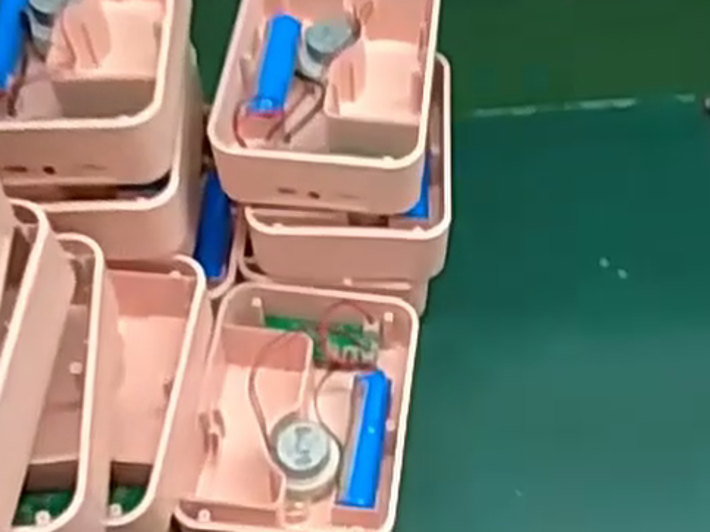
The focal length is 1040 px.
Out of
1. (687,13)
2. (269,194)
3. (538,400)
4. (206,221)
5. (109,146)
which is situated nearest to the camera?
(109,146)

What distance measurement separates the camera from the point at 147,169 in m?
0.457

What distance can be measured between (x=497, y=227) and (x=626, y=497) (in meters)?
0.180

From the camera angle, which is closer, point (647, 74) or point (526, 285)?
point (526, 285)

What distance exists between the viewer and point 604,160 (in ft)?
2.096

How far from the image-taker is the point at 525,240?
2.108 ft

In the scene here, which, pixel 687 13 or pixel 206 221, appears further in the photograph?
pixel 687 13

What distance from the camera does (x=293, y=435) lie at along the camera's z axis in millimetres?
492

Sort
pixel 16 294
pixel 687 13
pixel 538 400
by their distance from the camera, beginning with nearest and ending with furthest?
pixel 16 294, pixel 538 400, pixel 687 13

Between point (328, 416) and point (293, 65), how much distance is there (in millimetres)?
173

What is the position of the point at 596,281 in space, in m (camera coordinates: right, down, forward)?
(0.147, 0.010, 0.626)

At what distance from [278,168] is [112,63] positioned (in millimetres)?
95

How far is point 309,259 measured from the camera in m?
0.521

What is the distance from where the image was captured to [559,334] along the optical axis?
0.628 metres

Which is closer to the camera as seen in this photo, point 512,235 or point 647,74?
point 512,235

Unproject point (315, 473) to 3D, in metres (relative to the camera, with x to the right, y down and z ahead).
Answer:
(-0.018, 0.097, 0.495)

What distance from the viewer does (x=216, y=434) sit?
513 mm

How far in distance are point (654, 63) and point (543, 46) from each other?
97 mm

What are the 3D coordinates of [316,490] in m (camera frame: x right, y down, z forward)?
(-0.017, 0.104, 0.496)

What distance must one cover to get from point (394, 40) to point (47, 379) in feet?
0.798

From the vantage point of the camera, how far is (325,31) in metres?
0.517

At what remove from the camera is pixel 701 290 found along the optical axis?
0.597m

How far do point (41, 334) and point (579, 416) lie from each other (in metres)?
0.335
